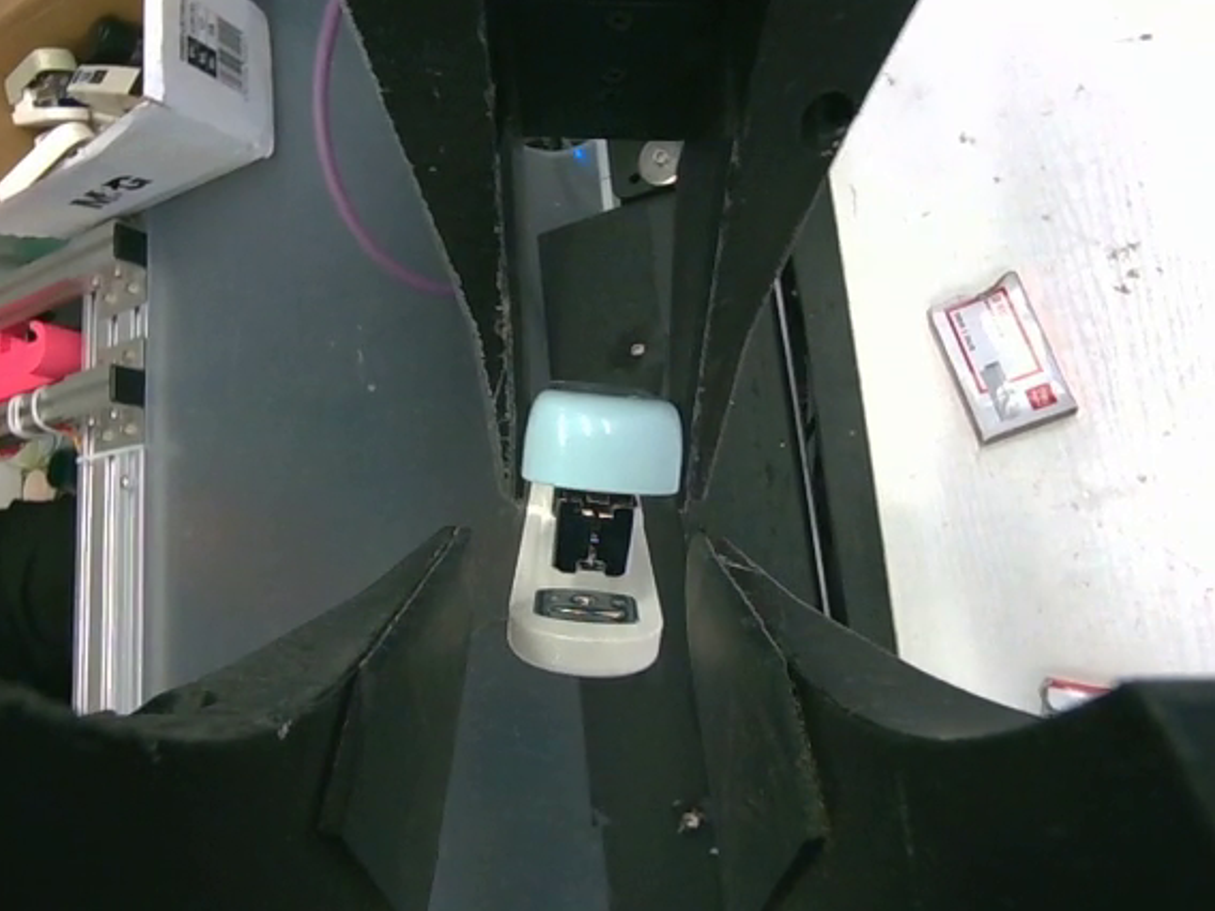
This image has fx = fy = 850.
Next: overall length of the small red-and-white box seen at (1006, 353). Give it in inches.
Around 2.5 in long.
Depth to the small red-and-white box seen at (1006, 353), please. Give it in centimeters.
Close to 36.5 cm.
